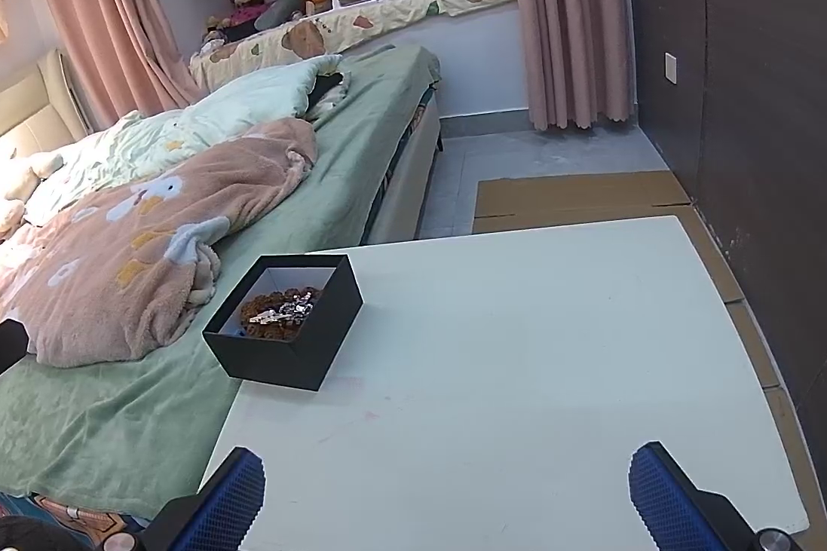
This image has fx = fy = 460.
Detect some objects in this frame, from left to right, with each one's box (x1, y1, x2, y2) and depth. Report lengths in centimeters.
black box: [204, 255, 363, 390]; 36.8 cm
flattened cardboard: [473, 170, 744, 303]; 145.5 cm
flattened cardboard: [727, 301, 781, 389]; 85.6 cm

